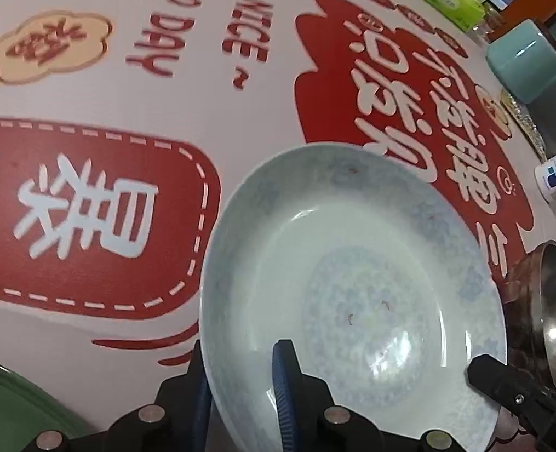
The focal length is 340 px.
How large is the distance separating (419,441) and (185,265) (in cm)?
11.7

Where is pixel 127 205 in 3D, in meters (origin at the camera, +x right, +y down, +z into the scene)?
(-0.069, -0.011, 0.146)

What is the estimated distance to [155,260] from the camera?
5.57 inches

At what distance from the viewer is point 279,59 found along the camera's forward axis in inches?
8.72

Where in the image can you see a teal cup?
(526, 59)

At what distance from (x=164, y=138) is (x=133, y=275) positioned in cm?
7.4

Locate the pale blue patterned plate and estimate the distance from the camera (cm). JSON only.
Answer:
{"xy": [356, 289], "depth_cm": 15.8}

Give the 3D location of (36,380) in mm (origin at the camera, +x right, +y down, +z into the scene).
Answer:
(-99, 62, 103)

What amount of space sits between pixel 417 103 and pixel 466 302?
0.588ft

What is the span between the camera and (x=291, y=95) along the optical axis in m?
0.210

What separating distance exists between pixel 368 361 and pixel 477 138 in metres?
0.271

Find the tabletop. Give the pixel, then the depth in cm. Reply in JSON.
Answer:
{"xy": [109, 75], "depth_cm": 16.9}

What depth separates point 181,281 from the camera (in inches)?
5.61

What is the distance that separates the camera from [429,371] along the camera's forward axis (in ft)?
0.518

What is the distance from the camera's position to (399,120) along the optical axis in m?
0.246

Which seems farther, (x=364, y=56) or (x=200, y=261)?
(x=364, y=56)

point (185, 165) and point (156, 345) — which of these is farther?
point (185, 165)

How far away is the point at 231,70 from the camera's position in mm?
201

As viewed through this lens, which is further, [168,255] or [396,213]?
[396,213]

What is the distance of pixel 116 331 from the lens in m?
0.124
